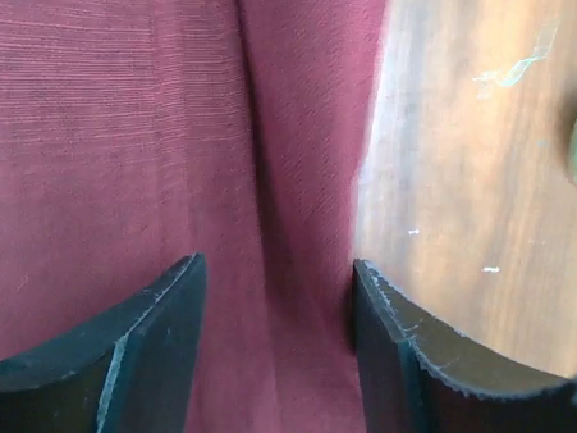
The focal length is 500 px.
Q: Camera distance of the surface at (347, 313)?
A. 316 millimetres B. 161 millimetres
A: B.
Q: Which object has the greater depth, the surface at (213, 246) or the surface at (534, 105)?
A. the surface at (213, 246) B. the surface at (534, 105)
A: B.
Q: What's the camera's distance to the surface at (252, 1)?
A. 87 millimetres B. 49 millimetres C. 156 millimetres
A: C.
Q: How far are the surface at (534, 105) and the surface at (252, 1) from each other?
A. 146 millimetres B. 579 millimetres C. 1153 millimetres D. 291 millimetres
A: A.
